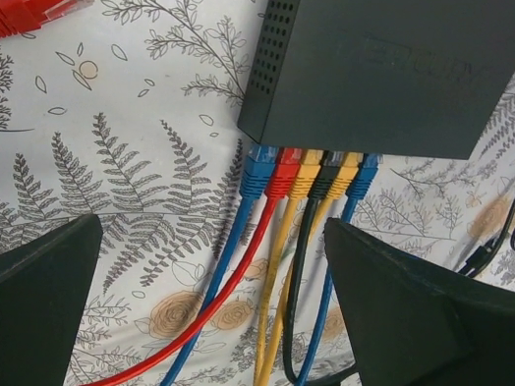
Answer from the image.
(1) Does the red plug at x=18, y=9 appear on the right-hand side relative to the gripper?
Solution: no
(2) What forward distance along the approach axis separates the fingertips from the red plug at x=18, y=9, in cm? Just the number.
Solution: 4.1
